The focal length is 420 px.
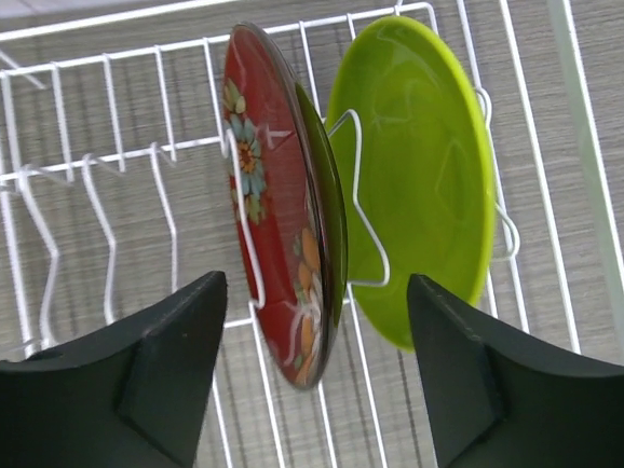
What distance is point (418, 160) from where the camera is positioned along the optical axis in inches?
7.23

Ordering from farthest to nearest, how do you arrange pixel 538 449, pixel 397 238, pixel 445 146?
pixel 397 238 → pixel 445 146 → pixel 538 449

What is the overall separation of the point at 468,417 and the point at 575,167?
254 millimetres

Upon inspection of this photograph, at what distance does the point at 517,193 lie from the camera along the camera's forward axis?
0.277 meters

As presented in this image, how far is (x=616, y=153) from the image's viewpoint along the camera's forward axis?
0.279m

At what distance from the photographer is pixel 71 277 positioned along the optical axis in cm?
27.0

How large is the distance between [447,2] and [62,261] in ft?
0.998

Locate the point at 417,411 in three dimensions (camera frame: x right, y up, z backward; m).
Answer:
(0.068, -0.115, -0.271)

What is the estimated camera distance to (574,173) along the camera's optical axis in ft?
0.913

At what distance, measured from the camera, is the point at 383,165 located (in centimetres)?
20.4

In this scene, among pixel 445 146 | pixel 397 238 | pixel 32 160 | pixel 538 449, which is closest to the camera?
pixel 538 449

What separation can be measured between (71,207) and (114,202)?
1.08 inches

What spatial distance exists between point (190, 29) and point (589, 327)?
1.081ft

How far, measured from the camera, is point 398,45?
0.173 m

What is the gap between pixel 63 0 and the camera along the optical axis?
0.877 feet

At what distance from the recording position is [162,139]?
0.274 metres

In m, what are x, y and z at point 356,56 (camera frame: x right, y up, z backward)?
(0.022, 0.087, -0.205)

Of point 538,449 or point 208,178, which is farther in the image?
point 208,178

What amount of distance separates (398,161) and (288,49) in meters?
0.131

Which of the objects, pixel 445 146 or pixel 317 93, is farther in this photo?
pixel 317 93

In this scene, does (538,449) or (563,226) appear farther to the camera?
(563,226)

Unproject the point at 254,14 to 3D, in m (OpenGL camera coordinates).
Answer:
(-0.038, 0.144, -0.277)

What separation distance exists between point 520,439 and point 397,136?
150 mm
